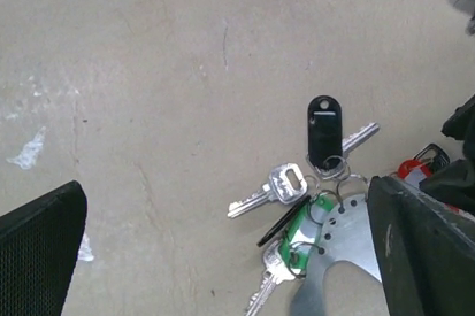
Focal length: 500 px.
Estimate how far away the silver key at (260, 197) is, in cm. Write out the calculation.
True size: about 5.4 cm
Endpoints: (228, 213), (303, 176)
Size in the image = sqrt((303 - 228)^2 + (213 - 176)^2) = 84 px
Distance = focal length * true size / size in the image = 500 * 5.4 / 84 = 32.1 cm
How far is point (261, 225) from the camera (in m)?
0.313
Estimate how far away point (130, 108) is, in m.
0.326
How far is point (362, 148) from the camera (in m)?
0.326
